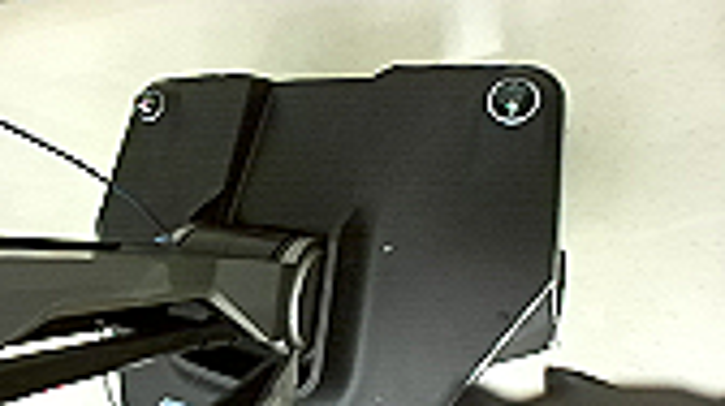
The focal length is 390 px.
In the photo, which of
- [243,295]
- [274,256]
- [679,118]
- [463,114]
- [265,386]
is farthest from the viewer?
[679,118]

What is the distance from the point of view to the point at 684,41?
2.093 feet

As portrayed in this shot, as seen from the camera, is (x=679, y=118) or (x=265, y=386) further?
(x=679, y=118)

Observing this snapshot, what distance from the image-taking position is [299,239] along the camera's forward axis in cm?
40.9

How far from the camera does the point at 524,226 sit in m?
0.409

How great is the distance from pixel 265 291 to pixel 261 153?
281 millimetres

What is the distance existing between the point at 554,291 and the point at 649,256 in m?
0.332

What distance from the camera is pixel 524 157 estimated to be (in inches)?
16.65

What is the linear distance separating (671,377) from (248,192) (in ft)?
2.221

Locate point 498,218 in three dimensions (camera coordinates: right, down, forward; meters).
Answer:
(0.147, 0.017, 0.418)

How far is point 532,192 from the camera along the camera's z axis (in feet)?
1.358

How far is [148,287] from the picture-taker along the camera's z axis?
0.833 ft

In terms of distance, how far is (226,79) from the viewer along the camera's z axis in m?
0.591

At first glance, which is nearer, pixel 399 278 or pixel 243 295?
pixel 243 295

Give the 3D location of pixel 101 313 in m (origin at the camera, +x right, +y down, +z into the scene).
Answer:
(-0.193, 0.083, 0.289)

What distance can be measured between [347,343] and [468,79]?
13.00 inches

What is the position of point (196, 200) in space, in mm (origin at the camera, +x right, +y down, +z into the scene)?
(-231, -2, 545)

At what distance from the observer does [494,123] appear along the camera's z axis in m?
0.438

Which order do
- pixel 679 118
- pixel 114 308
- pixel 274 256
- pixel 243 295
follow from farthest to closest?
pixel 679 118
pixel 274 256
pixel 243 295
pixel 114 308

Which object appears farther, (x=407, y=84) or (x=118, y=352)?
(x=407, y=84)

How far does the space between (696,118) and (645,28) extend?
17.6cm

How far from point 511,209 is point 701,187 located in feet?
1.334

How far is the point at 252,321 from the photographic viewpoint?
1.110 ft
